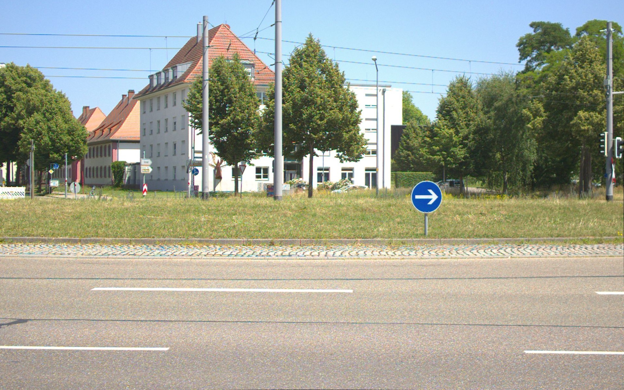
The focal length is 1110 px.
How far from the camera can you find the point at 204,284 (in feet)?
45.7

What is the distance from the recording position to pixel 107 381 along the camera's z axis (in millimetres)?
8010

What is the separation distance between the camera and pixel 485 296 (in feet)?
42.2

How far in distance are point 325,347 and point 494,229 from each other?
486 inches

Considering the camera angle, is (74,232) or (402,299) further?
(74,232)

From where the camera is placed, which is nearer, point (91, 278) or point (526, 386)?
point (526, 386)

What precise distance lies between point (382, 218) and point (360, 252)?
6104mm

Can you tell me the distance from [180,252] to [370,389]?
1066 cm

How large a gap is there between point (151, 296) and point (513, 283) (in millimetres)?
4649

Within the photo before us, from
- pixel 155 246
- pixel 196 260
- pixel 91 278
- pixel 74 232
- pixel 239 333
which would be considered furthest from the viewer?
pixel 74 232

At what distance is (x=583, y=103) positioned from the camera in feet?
258

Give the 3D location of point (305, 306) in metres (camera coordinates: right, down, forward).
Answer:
(-0.04, 1.24, 11.99)

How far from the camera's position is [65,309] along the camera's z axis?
11.6 metres

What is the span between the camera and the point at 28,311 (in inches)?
452

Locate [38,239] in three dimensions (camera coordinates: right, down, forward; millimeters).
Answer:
(-4907, 865, 20148)

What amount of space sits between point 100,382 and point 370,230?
43.5ft

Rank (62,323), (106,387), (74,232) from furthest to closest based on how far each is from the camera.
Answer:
(74,232) → (62,323) → (106,387)

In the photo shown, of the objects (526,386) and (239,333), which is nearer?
(526,386)

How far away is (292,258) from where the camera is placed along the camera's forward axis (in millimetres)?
17812

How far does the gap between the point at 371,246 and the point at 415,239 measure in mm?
1475

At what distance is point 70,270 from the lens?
15.7 metres

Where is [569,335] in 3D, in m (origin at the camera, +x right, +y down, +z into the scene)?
(2.36, 1.31, 10.13)

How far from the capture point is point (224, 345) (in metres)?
9.48
